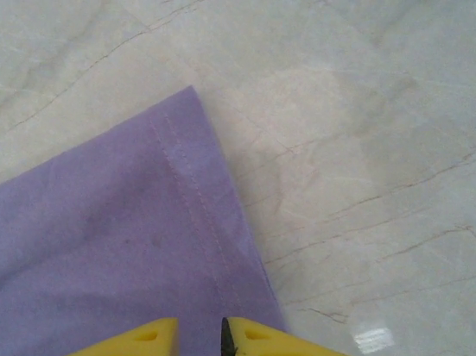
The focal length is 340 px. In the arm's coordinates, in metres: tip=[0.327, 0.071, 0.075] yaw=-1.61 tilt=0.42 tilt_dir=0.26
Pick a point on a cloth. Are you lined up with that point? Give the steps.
Cloth: pixel (123, 233)
Going straight down, the gripper lands at: (218, 277)
Gap right in the image: about -0.044 m
Gap up in the image: about 0.019 m
Image right, in the arm's axes = (cos(yaw), sin(yaw)) = (cos(-1.61), sin(-1.61)) = (-0.039, -0.999)
Image up, in the arm's axes = (-sin(yaw), cos(yaw)) = (0.999, -0.039)
Move = gap right * image right + gap up * image up = -0.044 * (-0.039, -0.999) + 0.019 * (0.999, -0.039) = (0.021, 0.043) m
Target = tip + move = (0.327, 0.071) + (0.021, 0.043) = (0.348, 0.114) m
Distance to move = sqrt(0.021^2 + 0.043^2) = 0.048 m
Lined up (within 0.02 m)? 0.048 >= 0.02, so no
